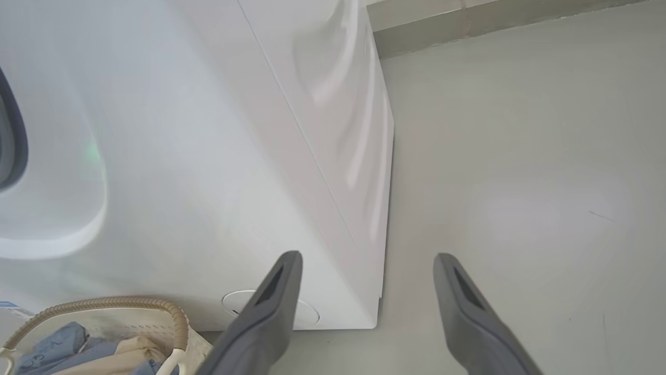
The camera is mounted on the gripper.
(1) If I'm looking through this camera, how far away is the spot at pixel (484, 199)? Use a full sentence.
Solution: The camera's distance to the spot at pixel (484, 199) comes out to 0.462 m.
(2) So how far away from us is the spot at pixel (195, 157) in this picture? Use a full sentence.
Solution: The distance from the camera to the spot at pixel (195, 157) is 0.211 m.
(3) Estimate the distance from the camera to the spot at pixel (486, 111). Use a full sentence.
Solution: Measured from the camera, the spot at pixel (486, 111) is 0.597 m away.
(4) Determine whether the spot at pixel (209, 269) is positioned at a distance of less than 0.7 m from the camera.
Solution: Yes.
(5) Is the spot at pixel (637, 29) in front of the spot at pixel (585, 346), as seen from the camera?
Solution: No.
